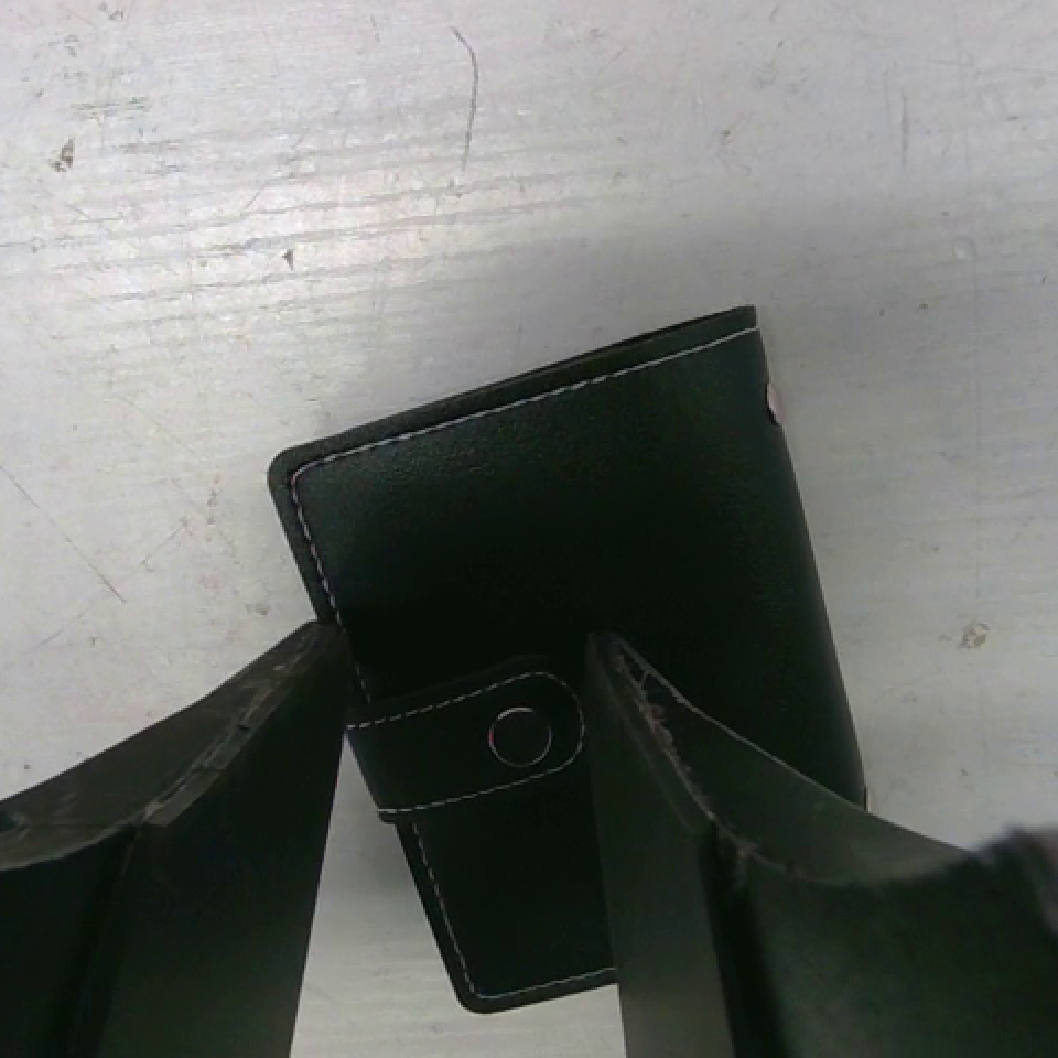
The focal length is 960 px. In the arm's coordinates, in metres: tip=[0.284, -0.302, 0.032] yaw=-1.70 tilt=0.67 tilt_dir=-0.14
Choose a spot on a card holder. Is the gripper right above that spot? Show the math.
Card holder: at (558, 530)
Spot straight below the gripper: (460, 646)
Error right in the image: about 0.015 m
Error up in the image: about 0.019 m
Image right, in the arm's axes = (cos(yaw), sin(yaw)) = (cos(-1.70), sin(-1.70)) = (-0.129, -0.992)
Image up, in the arm's axes = (-sin(yaw), cos(yaw)) = (0.992, -0.129)
Move = error right * image right + error up * image up = 0.015 * (-0.129, -0.992) + 0.019 * (0.992, -0.129) = (0.017, -0.017) m
New position = tip + move = (0.284, -0.302) + (0.017, -0.017) = (0.301, -0.319) m
Distance to move = sqrt(0.017^2 + (-0.017)^2) = 0.024 m
Lined up (within 0.02 m)? 0.024 >= 0.02, so no
